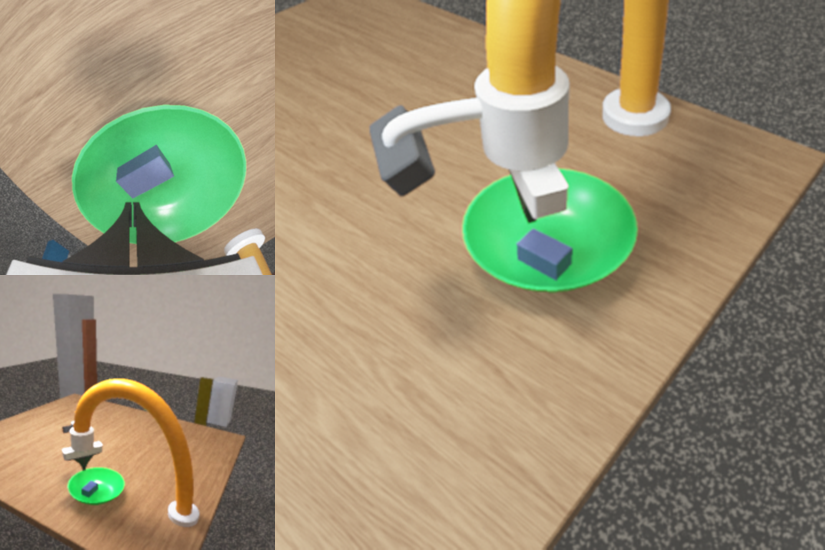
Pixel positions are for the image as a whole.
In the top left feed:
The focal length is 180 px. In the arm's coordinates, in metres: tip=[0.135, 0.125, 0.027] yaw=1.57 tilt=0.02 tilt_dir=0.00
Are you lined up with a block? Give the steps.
Block: at (144, 172)
Going straight down, the gripper lands at: (131, 151)
Error right in the image ≈ 0.012 m
Error up in the image ≈ -0.008 m
Image right, in the arm's axes = (cos(yaw), sin(yaw)) = (cos(1.57), sin(1.57)) = (0.001, 1.000)
Image up, in the arm's axes = (-sin(yaw), cos(yaw)) = (-1.000, 0.001)
Move = error right * image right + error up * image up = 0.012 * (0.001, 1.000) + (-0.008) * (-1.000, 0.001) = (0.008, 0.012) m
Goal = tip + move = (0.135, 0.125) + (0.008, 0.012) = (0.143, 0.137) m
Length of the move = sqrt(0.008^2 + 0.012^2) = 0.014 m
Lined up (within 0.02 m)? 0.014 < 0.02, so yes
